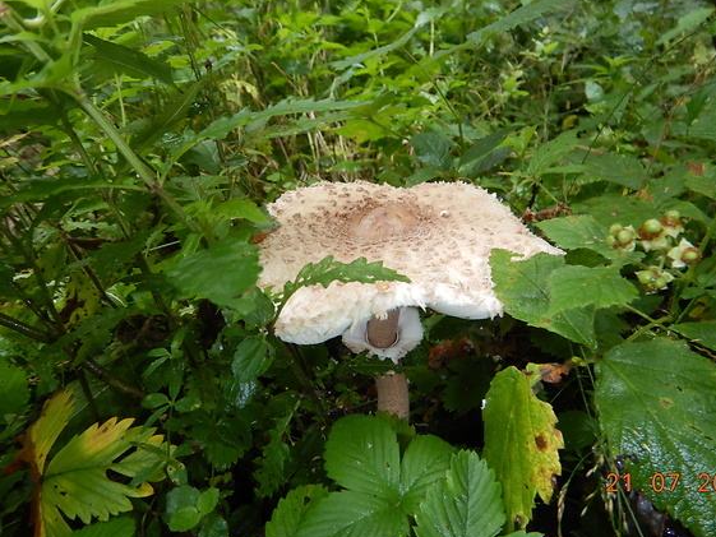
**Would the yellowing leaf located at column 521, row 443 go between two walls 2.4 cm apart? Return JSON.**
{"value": false}

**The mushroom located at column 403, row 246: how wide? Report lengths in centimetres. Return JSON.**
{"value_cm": 14.7}

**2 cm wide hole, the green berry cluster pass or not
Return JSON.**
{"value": false}

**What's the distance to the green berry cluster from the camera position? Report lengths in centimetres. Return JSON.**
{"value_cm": 24.7}

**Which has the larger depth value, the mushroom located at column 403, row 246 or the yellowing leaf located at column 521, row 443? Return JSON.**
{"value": "mushroom"}

